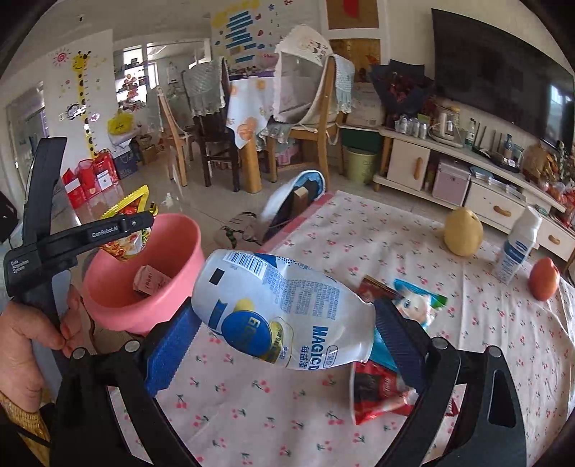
what is distance between the blue snack packet seen at (417,305) and the red wrapper seen at (381,392)
(1) 0.064 meters
(2) 0.102 meters
Answer: 2
Determine whether the red wrapper seen at (381,392) or the white drink bottle seen at (284,309) is closer to the camera.
(1) the white drink bottle
(2) the red wrapper
Answer: 1
distance the white drink bottle seen at (284,309) and the yellow pear seen at (463,234)
(1) 0.202 meters
(2) 0.344 meters
(3) 0.119 meters
(4) 0.587 meters
Answer: 2
I need to know: is the blue snack packet seen at (417,305) nearer the camera than the yellow pear seen at (463,234) is?
(1) No
(2) Yes
Answer: 2
Quick check: how far is the spot at pixel (203,121) from the spot at pixel (348,370)?
(1) 0.960 meters
(2) 2.795 meters
(3) 1.638 meters
Answer: 3
What distance is there between the spot at pixel (278,125) and the spot at pixel (452,329)?
(1) 1.406 meters
(2) 2.018 meters
Answer: 1
Quick one: depth of the spot at pixel (452,329)?
(1) 0.105 meters
(2) 0.053 meters
(3) 0.207 meters
(4) 0.027 meters
Answer: 3
